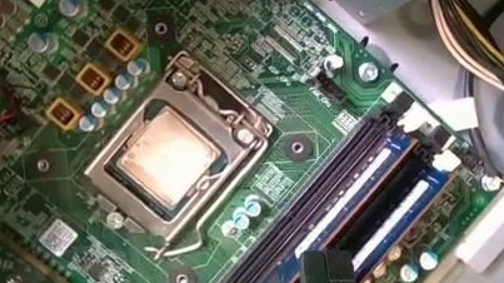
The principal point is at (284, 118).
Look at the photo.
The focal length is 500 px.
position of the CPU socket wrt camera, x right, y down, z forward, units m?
-0.048, 0.021, 0.202
